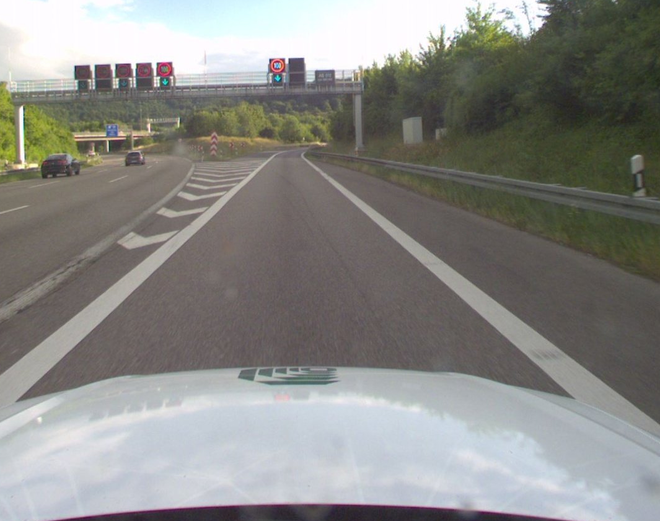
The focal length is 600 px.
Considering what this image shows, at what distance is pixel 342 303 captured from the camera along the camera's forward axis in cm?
602

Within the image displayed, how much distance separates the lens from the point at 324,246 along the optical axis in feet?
30.2

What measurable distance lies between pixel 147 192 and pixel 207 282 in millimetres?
14271

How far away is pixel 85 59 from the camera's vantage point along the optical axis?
47.8m

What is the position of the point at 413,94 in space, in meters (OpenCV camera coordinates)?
(5.99, -12.07, 43.43)

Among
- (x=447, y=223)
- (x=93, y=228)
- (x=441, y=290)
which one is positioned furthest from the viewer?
(x=447, y=223)

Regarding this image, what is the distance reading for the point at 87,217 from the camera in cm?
1312

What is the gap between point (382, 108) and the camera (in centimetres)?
5929

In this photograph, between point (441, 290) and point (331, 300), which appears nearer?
point (331, 300)

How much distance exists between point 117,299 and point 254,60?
154 feet

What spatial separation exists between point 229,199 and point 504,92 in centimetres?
1664

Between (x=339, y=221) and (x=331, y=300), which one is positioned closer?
(x=331, y=300)

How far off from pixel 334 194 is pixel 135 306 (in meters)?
13.3

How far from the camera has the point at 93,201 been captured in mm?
17202

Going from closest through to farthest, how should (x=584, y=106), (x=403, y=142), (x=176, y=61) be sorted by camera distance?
(x=584, y=106) → (x=403, y=142) → (x=176, y=61)

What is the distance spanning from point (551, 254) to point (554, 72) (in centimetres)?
1423

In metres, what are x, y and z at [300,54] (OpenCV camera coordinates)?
(-2.64, -17.36, 49.43)

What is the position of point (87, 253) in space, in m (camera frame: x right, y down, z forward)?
(-3.55, -0.10, 8.59)

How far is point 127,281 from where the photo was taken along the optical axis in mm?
6825

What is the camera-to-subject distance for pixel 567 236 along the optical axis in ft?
32.0

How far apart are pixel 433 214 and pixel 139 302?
857cm

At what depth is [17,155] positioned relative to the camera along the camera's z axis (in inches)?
1966

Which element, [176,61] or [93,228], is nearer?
[93,228]
